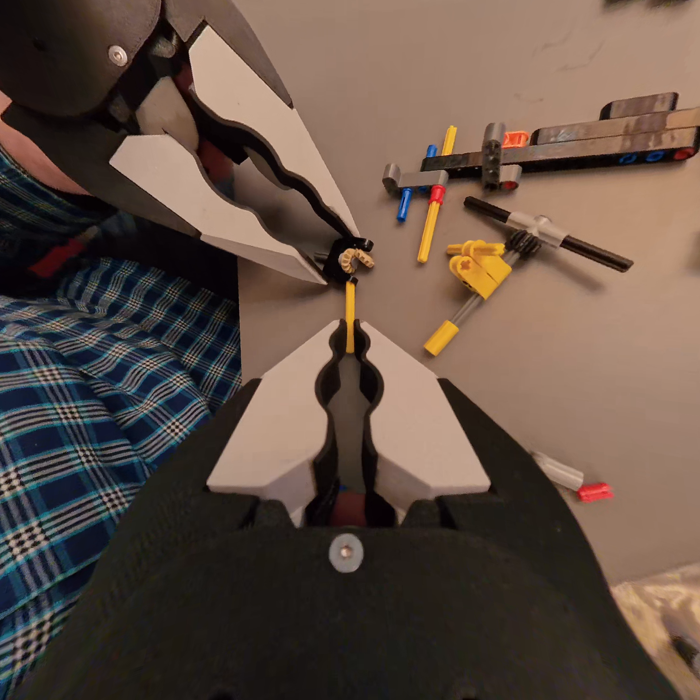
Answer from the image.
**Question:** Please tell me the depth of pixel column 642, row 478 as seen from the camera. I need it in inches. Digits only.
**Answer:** 4.0

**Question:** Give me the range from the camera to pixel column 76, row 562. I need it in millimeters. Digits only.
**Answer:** 91

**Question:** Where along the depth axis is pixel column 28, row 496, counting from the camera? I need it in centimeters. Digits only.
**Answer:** 9.4

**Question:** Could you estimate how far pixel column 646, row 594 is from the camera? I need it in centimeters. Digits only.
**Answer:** 9.7

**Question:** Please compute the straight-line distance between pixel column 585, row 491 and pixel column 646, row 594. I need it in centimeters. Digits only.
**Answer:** 3.4

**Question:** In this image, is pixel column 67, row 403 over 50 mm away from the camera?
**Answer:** yes

